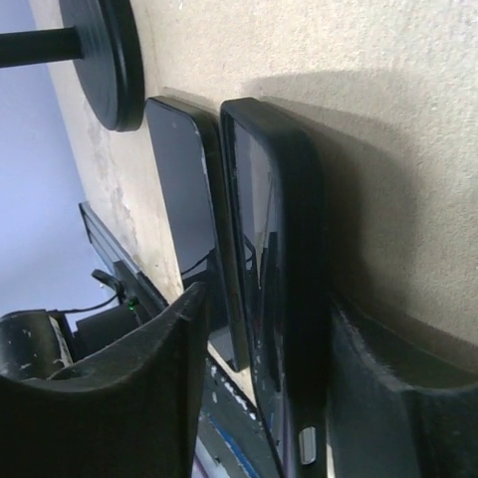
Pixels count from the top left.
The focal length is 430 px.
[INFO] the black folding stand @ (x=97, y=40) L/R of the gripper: left
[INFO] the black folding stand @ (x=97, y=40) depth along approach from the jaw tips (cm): 15.4
